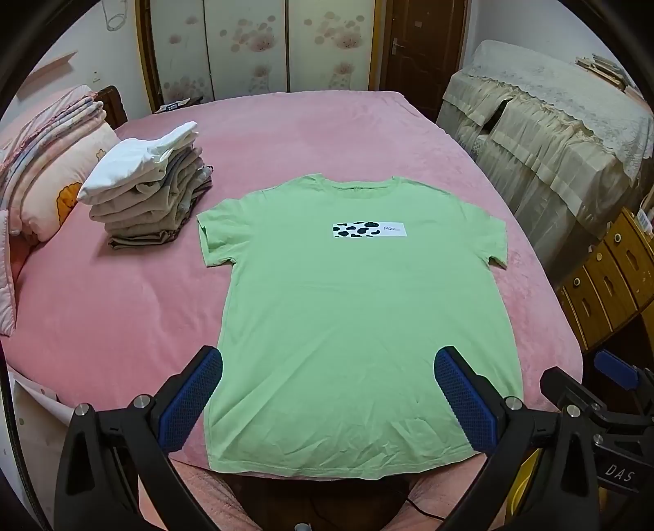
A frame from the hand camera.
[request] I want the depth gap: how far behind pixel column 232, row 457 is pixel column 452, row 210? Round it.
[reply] 27 centimeters
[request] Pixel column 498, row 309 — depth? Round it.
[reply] 37 centimeters
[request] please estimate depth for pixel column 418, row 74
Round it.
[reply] 192 centimeters
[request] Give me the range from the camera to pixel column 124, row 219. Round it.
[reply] 38 centimeters
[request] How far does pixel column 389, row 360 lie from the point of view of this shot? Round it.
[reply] 33 centimeters
